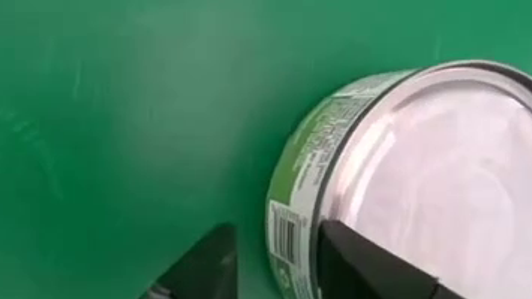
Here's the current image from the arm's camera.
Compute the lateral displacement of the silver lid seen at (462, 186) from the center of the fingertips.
0.047 meters right, roughly.

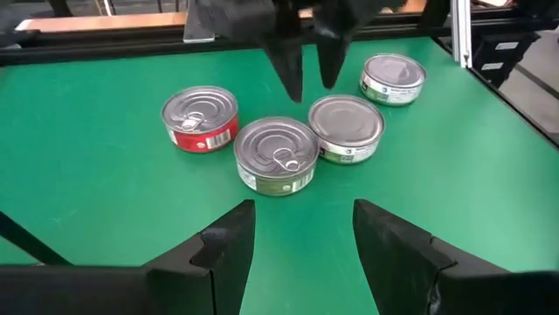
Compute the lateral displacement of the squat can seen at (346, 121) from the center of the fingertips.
0.060 meters right, roughly.

